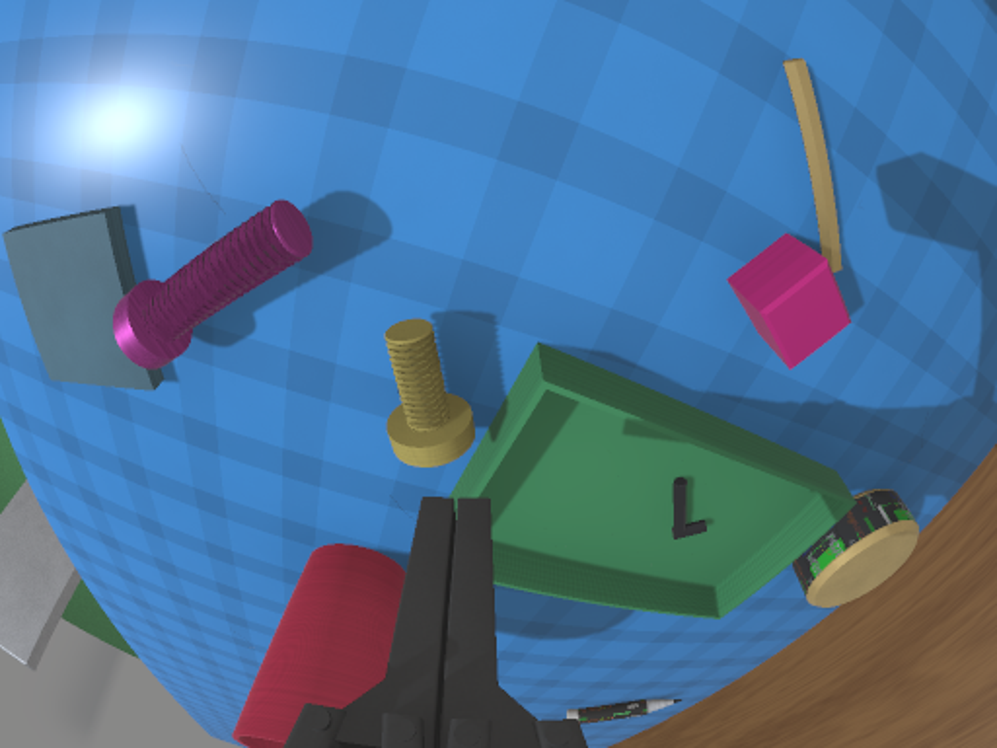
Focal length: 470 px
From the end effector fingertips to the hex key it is 129 mm.
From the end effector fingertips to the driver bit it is 156 mm.
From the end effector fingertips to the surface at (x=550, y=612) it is 191 mm.
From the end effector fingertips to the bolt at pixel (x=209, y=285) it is 102 mm.
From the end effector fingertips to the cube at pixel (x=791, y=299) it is 116 mm.
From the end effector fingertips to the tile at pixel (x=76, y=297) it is 179 mm.
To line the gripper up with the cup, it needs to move 66 mm to the left.
